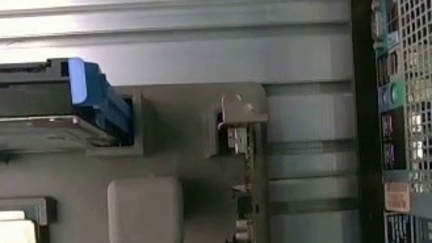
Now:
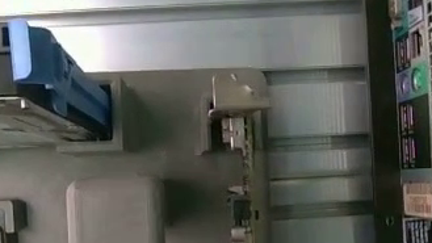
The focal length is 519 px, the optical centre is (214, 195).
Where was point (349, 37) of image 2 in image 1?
[338, 54]
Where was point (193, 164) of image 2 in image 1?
[203, 166]
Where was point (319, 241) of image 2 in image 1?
[312, 232]
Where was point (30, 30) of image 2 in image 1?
[86, 66]
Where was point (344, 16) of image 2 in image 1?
[333, 36]
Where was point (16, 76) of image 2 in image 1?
[74, 101]
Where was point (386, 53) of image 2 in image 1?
[369, 69]
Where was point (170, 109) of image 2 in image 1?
[181, 118]
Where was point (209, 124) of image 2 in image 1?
[217, 131]
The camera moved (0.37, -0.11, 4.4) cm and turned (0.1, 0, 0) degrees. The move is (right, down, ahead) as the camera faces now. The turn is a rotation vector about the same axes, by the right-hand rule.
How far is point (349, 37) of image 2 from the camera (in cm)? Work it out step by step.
Match in image 1: (338, 54)
Lens distortion: small
With the camera's turn undone = (338, 54) rotated by (-0.1, 0, 0) degrees = (338, 55)
Disparity in y = 55 − 37 = 18 px
Pixels from centre = 55 − 195 = -140 px
Depth = (focal length × move down − pixels from centre × move ahead) ÷ disparity = (519 × (-0.11) − (-140) × 4.4) ÷ 18 = (-57.09 − (-616)) ÷ 18 = 558.91 ÷ 18 = 31.1 cm
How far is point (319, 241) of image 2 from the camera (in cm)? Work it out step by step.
Match in image 1: (312, 232)
Lens distortion: small
With the camera's turn undone = (312, 232) rotated by (-0.1, 0, 0) degrees = (312, 233)
Disparity in y = 233 − 241 = -8 px, too small to triangulate
Depth ≈ 30.9 cm
